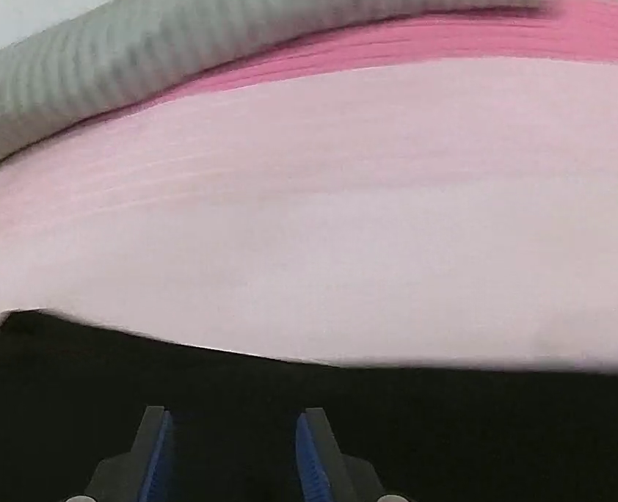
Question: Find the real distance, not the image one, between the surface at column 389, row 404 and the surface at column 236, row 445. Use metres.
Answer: 0.07 m

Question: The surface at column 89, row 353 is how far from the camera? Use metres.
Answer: The depth is 0.24 m.

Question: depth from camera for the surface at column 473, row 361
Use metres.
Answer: 0.21 m from the camera.

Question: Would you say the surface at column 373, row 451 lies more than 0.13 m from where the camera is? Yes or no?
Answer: yes

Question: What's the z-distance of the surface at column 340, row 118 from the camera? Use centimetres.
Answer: It's about 32 cm away.

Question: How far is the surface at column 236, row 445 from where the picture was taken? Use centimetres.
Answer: Roughly 19 cm.

